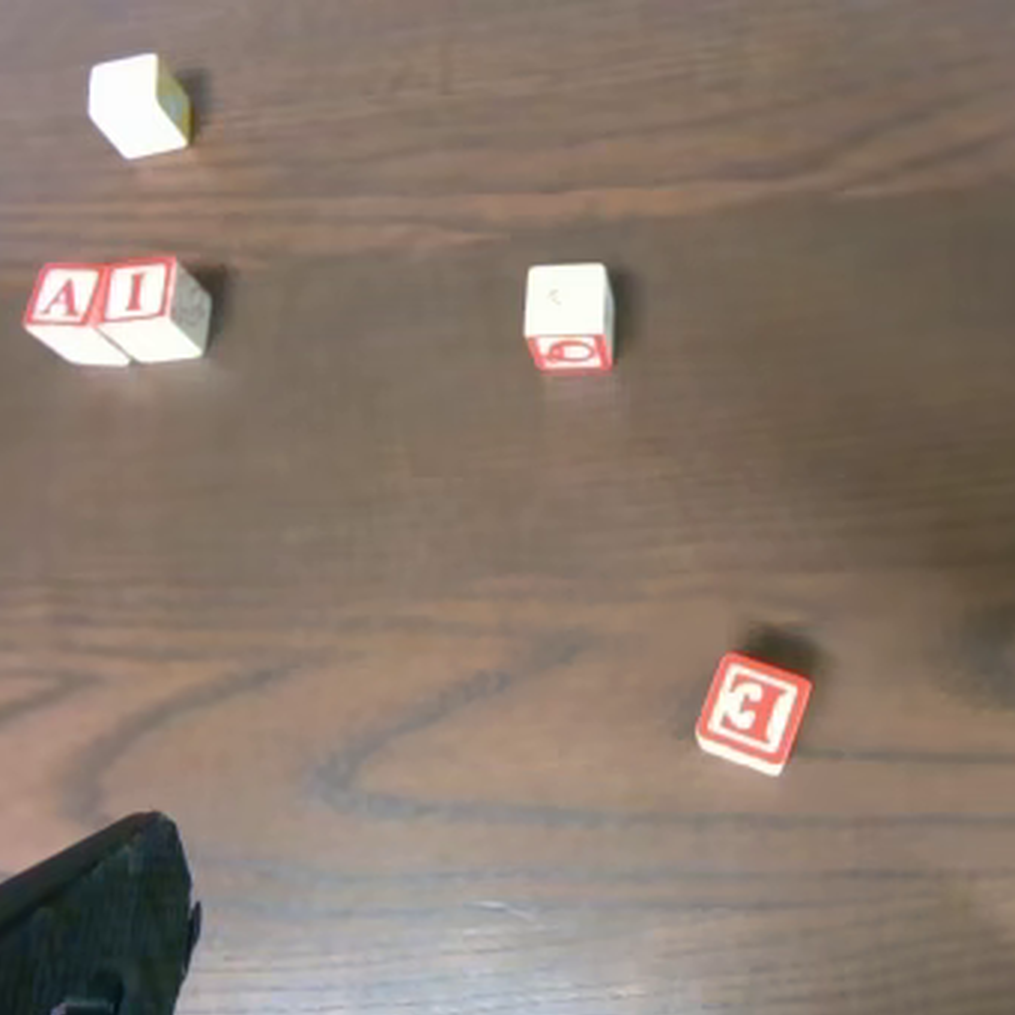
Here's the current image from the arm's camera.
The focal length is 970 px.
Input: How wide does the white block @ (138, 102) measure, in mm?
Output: 41mm
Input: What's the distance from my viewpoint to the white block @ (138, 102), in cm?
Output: 42.7cm
